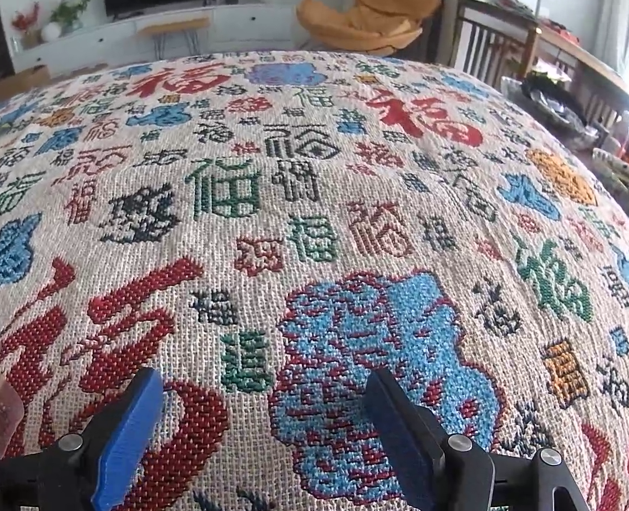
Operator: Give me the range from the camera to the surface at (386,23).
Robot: 154.5 centimeters.
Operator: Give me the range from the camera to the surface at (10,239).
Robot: 14.6 centimeters.
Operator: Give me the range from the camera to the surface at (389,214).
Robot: 18.5 centimeters.
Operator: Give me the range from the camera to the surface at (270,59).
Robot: 40.3 centimeters.
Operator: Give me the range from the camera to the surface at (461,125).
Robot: 30.1 centimeters.
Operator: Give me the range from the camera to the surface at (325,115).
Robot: 26.8 centimeters.
